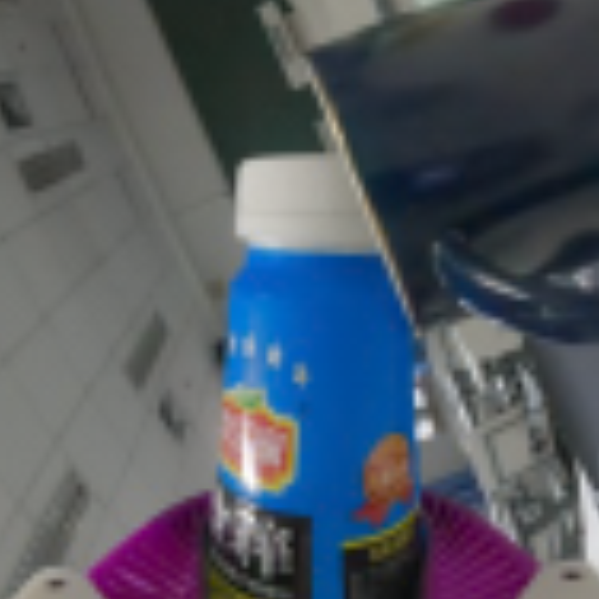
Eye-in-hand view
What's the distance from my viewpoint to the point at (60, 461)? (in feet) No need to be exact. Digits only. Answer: 11
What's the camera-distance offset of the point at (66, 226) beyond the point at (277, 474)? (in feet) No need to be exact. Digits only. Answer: 14
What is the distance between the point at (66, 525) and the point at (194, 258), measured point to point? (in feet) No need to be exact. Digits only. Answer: 14
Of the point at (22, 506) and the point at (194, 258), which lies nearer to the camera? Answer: point at (22, 506)
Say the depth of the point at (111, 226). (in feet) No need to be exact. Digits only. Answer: 17
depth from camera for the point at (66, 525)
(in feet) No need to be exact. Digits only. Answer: 10
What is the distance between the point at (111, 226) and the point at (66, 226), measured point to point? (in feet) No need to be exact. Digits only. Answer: 3
